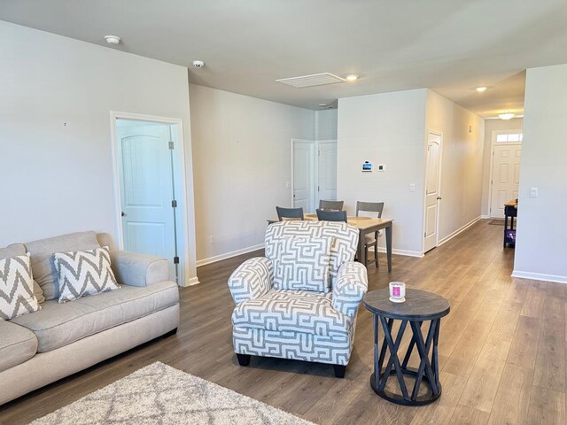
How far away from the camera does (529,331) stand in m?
3.42

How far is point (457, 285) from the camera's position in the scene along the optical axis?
15.5 feet

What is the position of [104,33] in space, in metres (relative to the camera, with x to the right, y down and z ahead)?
(-1.55, -1.55, 3.37)

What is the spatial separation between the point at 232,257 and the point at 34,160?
3.46m

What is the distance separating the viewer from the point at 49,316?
263cm

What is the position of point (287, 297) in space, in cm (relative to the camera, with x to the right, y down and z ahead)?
(3, 64, 295)

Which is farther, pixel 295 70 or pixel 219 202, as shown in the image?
pixel 219 202

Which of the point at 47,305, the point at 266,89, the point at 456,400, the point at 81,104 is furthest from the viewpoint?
the point at 266,89

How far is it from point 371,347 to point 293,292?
0.77 metres

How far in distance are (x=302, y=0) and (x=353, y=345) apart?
2640mm

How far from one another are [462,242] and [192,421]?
6.50 meters

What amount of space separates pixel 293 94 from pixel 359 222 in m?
2.51

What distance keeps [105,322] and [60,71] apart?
2.25 m

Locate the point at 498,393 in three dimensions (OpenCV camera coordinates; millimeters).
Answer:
(1377, 1161, 2496)

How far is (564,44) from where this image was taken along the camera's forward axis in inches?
147

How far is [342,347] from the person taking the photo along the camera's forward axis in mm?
2596

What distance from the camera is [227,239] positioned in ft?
20.4

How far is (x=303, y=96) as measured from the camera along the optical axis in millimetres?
6379

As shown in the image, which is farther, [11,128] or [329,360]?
[11,128]

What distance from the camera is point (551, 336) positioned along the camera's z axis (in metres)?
3.30

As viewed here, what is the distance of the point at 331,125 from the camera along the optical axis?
7934 millimetres

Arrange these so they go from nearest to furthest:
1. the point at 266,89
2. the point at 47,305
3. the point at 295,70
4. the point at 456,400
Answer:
1. the point at 456,400
2. the point at 47,305
3. the point at 295,70
4. the point at 266,89

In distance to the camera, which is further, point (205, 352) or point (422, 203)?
point (422, 203)
